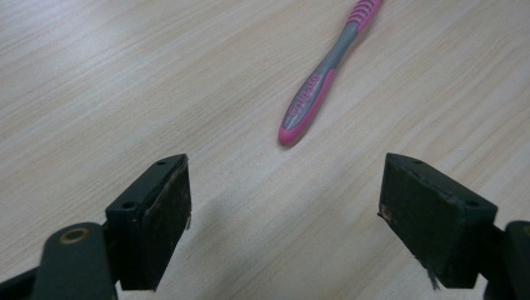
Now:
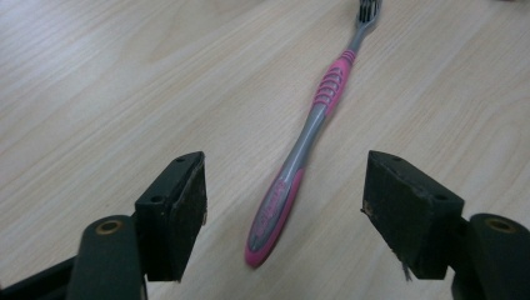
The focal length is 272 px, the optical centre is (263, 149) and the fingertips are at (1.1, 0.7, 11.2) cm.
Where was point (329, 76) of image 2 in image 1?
[363, 1]
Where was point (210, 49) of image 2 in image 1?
out of view
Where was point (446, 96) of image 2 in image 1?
[471, 31]
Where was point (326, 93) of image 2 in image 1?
[360, 14]
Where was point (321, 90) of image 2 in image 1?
[355, 11]
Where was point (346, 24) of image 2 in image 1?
out of view
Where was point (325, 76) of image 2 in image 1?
[359, 2]
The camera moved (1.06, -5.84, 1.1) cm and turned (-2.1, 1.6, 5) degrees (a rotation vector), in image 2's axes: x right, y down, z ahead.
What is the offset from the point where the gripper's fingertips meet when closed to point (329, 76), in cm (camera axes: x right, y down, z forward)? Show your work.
Match in image 1: (363, 1)
Lens distortion: small
With the camera's turn undone = (363, 1) rotated by (2.1, -1.6, -5) degrees = (343, -19)
Parallax in y = -19 - 76 = -95 px
Pixels from centre = -19 - 149 = -168 px
Depth = (focal length * move down - pixels from centre * move ahead) / parallax = (272 * (-5.84) - (-168) * 1.1) / (-95) = (-1588.48 - (-184.8)) / (-95) = -1403.68 / (-95) = 14.8 cm
Right of the camera = (x - centre x) * depth / focal length = (329 - 263) * 14.8 / 272 = 3.6 cm
Down from the camera = (y - centre y) * depth / focal length = (76 - 149) * 14.8 / 272 = -4.0 cm
Offset = (right, down, depth) - fingertips = (3.6, -4.0, 14.8) - (1.1, 0.7, 11.2) = (2.5, -4.7, 3.6) cm
Would closing now pinch that exact spot? no
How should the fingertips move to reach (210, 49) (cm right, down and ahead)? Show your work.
Match in image 1: out of view, so can't triangulate
Depth by eye ≈ 16.9 cm
Right of the camera = (x - centre x) * depth / focal length = (210 - 263) * 16.9 / 272 = -3.3 cm
Down from the camera = (y - centre y) * depth / focal length = (49 - 149) * 16.9 / 272 = -6.2 cm
Offset = (right, down, depth) - fingertips = (-3.3, -6.2, 16.9) - (1.1, 0.7, 11.2) = (-4.4, -6.9, 5.7) cm
Would closing now pinch that exact spot? no
